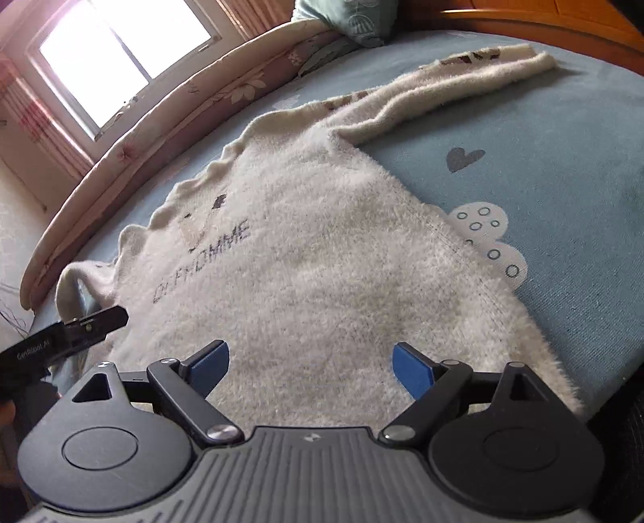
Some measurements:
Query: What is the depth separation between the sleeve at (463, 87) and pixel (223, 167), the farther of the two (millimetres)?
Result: Approx. 195 millimeters.
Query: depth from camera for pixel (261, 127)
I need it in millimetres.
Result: Approx. 445 millimeters.
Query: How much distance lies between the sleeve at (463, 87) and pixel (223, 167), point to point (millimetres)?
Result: Approx. 386 millimeters.
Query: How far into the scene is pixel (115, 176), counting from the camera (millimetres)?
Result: Approx. 885 millimeters.
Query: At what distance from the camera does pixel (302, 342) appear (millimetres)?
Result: Approx. 190 millimeters.
